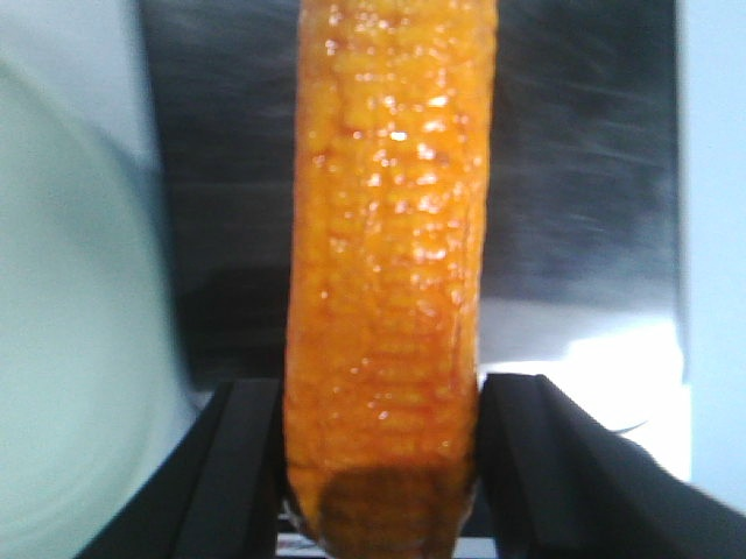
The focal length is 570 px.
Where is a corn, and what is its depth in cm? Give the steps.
Pixel: (394, 72)
Opposite edges: (293, 274), (478, 282)
Apparent size = sqrt((478 - 293)^2 + (282 - 274)^2) = 185 px
Physical size: about 3.2 cm
Depth = focal length * physical size / apparent size = 570 * 3.2 / 185 = 9.9 cm
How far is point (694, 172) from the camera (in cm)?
18.1
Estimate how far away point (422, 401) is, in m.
0.095
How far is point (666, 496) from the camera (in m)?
0.074
